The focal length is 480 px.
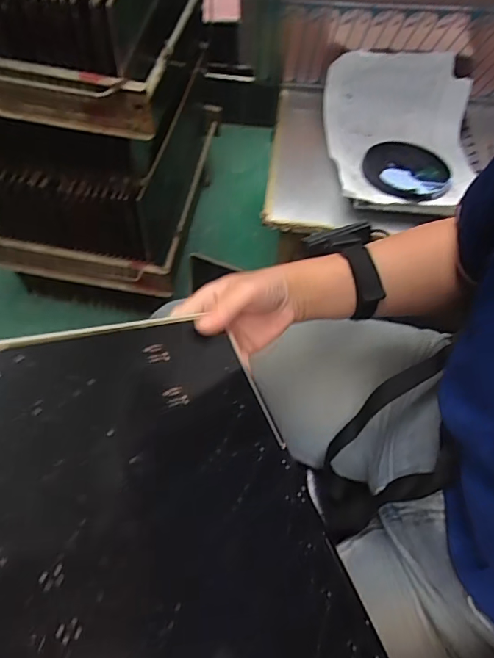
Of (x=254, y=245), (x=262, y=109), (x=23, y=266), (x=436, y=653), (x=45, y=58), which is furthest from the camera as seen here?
(x=262, y=109)

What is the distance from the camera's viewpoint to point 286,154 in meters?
0.733

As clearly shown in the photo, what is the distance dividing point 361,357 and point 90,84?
1.641 feet

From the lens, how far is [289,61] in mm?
722

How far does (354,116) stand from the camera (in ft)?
2.343

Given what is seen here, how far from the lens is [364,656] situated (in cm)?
32.9

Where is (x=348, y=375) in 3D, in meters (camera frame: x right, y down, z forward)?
(0.114, 0.052, 0.540)

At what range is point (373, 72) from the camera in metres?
0.680

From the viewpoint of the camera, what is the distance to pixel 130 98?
65.2cm

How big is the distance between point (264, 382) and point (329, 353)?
0.085 metres

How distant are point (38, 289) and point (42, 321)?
8.4 centimetres

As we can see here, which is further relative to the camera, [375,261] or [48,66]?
[48,66]

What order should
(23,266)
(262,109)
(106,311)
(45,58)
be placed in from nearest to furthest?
1. (45,58)
2. (23,266)
3. (106,311)
4. (262,109)

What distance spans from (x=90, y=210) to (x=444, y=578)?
0.754 meters

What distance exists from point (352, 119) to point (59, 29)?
410 millimetres

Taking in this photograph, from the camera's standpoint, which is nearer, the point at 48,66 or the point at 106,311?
the point at 48,66

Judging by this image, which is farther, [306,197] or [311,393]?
[306,197]

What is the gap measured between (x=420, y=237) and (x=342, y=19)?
31.9 centimetres

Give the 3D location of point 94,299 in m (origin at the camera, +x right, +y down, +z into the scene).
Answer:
(-0.363, -0.069, 1.151)

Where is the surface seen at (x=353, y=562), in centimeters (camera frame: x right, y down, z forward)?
(11.0, 24.0, 49.6)

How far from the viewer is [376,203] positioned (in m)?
0.642

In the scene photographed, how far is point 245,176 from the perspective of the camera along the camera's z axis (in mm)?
1404

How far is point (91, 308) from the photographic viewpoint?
117.6cm
